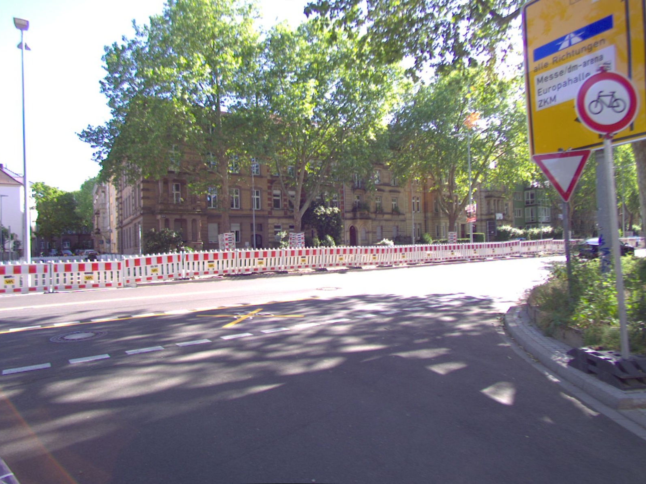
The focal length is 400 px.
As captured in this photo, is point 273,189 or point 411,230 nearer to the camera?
point 273,189

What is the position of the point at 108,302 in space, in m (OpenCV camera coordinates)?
(-5.76, 1.58, 10.40)

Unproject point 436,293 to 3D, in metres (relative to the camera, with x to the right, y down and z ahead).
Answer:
(3.18, 1.41, 11.66)

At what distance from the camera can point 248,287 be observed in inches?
550

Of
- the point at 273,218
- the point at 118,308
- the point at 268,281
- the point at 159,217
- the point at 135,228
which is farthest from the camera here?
the point at 273,218

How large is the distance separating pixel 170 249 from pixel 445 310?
3100 centimetres

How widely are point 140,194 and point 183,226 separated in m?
4.77

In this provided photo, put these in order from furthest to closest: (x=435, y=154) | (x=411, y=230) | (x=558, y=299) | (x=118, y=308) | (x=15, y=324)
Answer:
(x=411, y=230)
(x=435, y=154)
(x=118, y=308)
(x=15, y=324)
(x=558, y=299)

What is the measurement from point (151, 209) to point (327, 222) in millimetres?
19279

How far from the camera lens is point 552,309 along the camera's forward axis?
6441 millimetres

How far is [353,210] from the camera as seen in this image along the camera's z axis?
51.2 meters

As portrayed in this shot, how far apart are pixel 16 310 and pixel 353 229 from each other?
4463 cm

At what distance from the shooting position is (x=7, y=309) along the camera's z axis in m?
9.42

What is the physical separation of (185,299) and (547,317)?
329 inches

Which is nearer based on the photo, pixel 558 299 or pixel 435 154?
pixel 558 299

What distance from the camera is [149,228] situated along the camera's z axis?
35500 millimetres

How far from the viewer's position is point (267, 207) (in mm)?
44448

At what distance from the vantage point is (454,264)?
80.4ft

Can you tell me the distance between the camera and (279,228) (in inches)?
2023

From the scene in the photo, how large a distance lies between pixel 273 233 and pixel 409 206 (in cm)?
2296

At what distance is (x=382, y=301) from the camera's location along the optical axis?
394 inches

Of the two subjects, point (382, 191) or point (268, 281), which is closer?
point (268, 281)

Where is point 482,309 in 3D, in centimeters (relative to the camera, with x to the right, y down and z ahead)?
(331, 137, 870)
